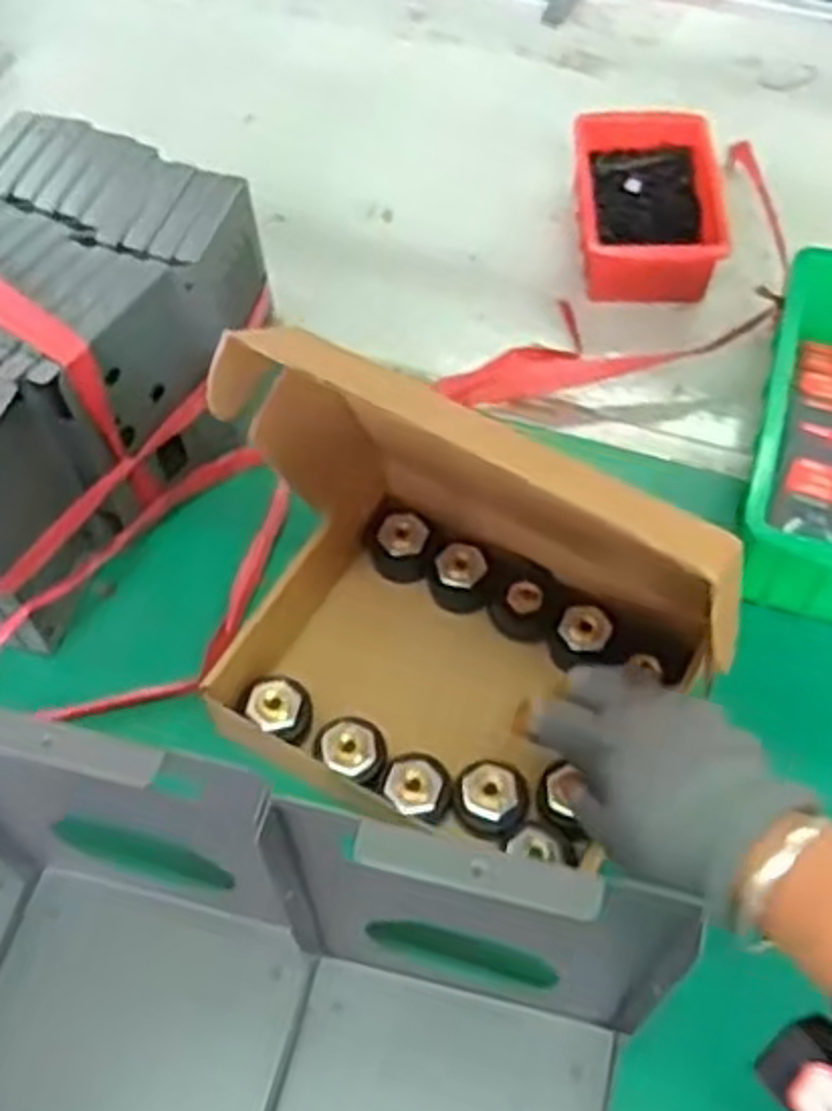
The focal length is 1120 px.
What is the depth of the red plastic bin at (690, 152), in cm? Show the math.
Opposite edges: (651, 111), (651, 304)
Actual size ≈ 13.9 cm
Apparent size = 304 − 111 = 193 px
Depth = focal length × actual size ÷ apparent size = 1120 × 13.9 ÷ 193 = 80.7 cm
